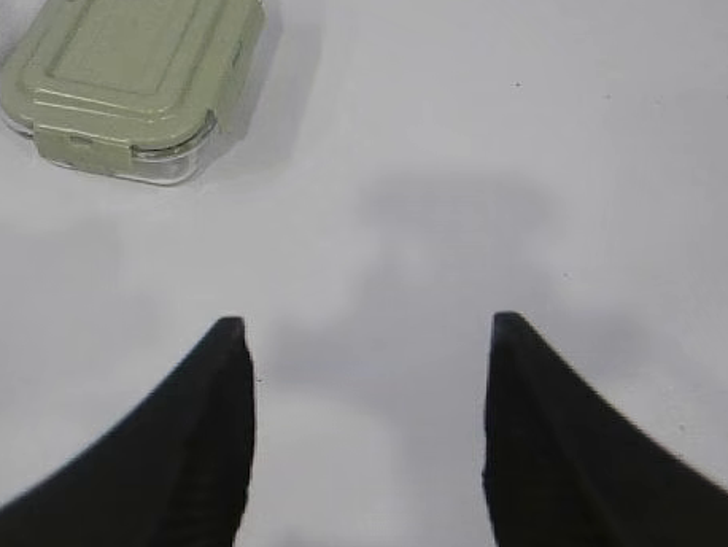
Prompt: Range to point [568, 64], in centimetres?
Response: 48.0

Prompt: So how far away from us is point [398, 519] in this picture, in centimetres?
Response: 34.0

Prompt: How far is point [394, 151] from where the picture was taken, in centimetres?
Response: 43.5

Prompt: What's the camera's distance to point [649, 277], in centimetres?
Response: 40.7

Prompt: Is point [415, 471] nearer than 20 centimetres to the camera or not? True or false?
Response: False.

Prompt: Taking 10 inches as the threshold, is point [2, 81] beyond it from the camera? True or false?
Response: True.

